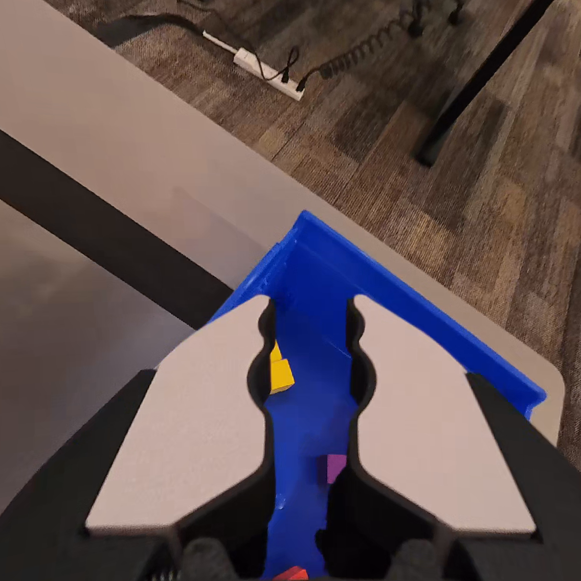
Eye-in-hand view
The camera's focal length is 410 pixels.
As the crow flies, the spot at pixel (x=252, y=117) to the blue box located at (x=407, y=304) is 134.6 centimetres.
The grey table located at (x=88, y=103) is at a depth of 38.7 centimetres.
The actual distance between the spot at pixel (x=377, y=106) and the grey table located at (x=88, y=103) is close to 155.7 centimetres.
